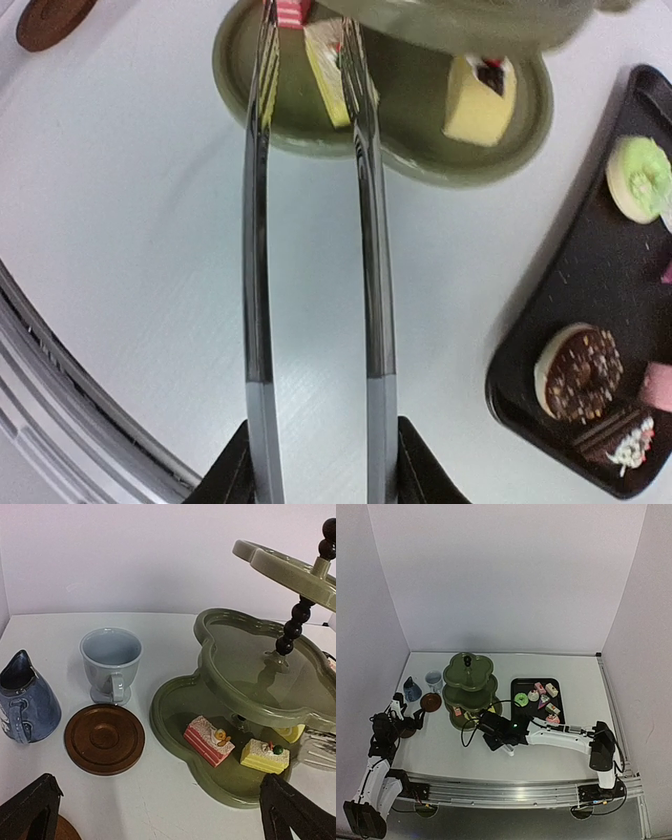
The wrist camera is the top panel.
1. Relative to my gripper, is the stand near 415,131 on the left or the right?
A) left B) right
B
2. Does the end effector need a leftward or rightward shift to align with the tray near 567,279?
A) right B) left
A
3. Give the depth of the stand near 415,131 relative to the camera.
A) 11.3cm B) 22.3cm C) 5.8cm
B
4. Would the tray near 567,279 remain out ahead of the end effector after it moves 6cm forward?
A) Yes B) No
A
